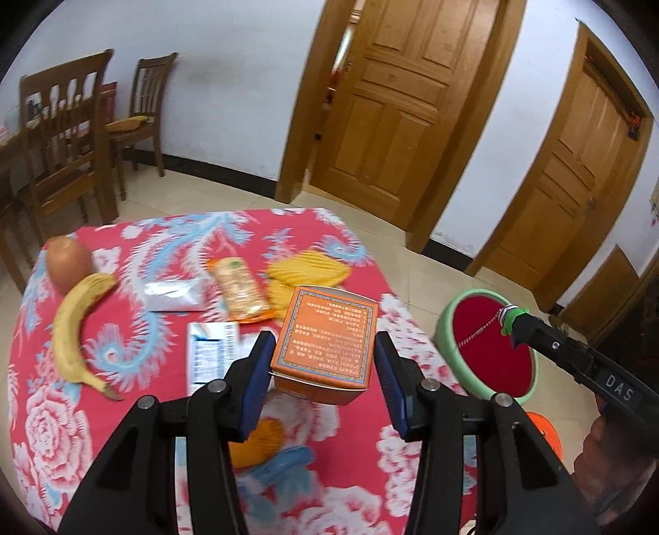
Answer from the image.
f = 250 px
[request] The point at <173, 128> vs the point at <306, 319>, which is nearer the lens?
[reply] point at <306, 319>
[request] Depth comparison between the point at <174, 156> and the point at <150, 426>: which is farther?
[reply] point at <174, 156>
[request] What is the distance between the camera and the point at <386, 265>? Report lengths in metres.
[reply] 1.35
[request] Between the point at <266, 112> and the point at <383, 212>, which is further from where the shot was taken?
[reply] point at <383, 212>
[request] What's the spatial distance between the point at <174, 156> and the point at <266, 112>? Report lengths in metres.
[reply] 0.82
